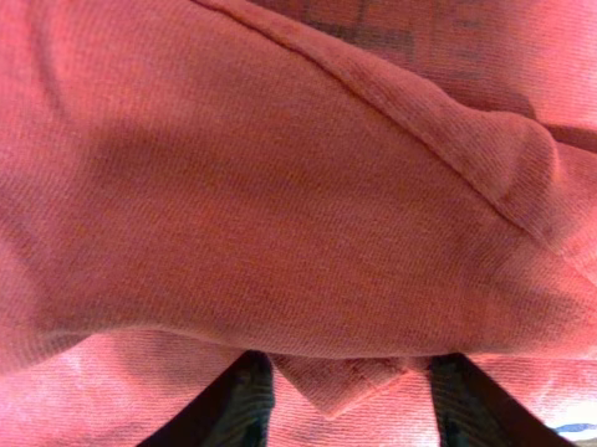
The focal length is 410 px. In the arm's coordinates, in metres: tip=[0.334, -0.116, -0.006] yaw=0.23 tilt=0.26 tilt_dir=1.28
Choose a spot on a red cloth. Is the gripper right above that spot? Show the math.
Red cloth: at (234, 190)
Spot straight below the gripper: (348, 366)
Offset right in the image ≈ -0.024 m
Offset up in the image ≈ 0.043 m
Image right, in the arm's axes = (cos(yaw), sin(yaw)) = (cos(0.23), sin(0.23)) = (0.974, 0.228)
Image up, in the arm's axes = (-sin(yaw), cos(yaw)) = (-0.228, 0.974)
Move = offset right × image right + offset up × image up = -0.024 × (0.974, 0.228) + 0.043 × (-0.228, 0.974) = (-0.033, 0.036) m
New position = tip + move = (0.334, -0.116) + (-0.033, 0.036) = (0.301, -0.080) m
Length of the move = √((-0.033)² + 0.036²) = 0.049 m
Lined up (within 0.02 m)? 0.049 ≥ 0.02, so no
